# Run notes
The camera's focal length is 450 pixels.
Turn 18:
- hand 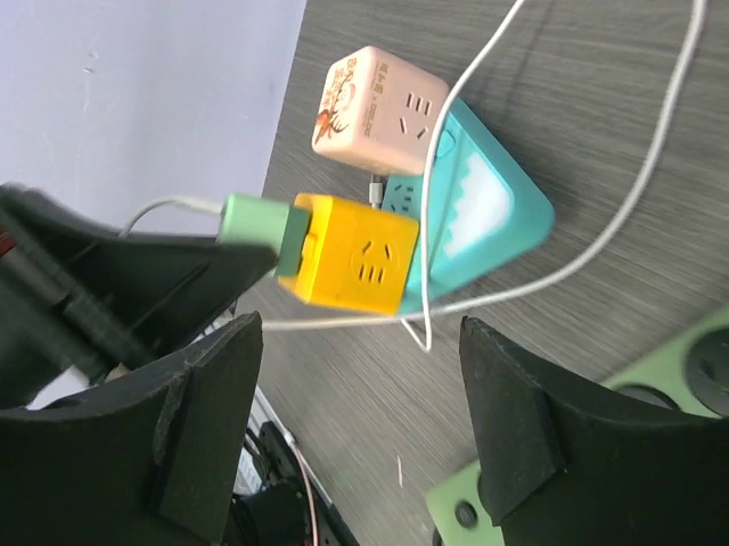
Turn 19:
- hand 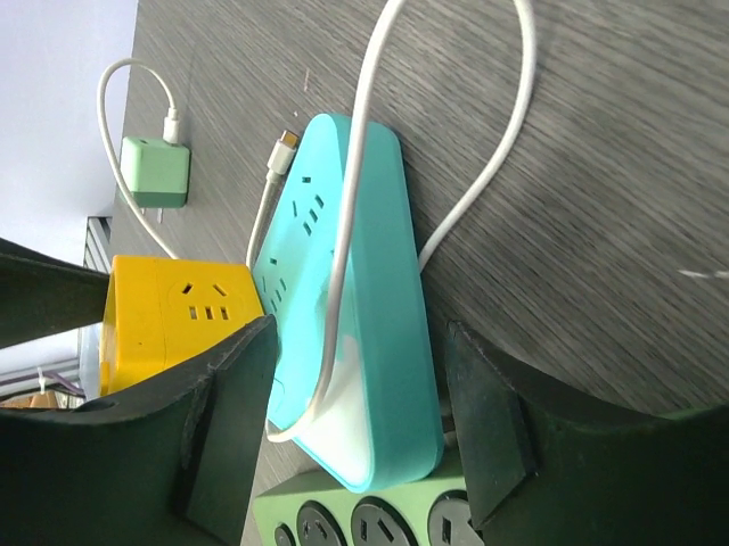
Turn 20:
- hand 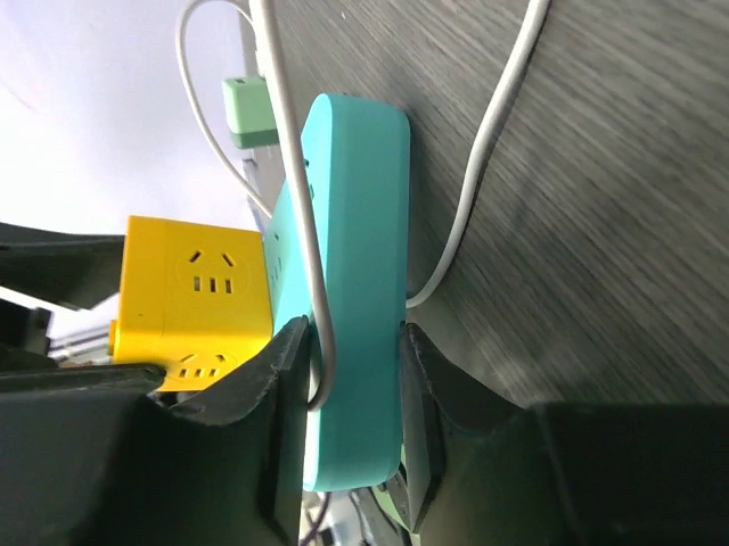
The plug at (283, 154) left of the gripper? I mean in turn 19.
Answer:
yep
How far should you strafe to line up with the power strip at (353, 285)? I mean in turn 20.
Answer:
1 mm left
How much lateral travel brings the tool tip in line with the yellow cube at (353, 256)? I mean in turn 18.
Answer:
5 mm left
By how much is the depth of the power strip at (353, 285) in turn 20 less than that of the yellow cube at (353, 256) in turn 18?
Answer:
107 mm
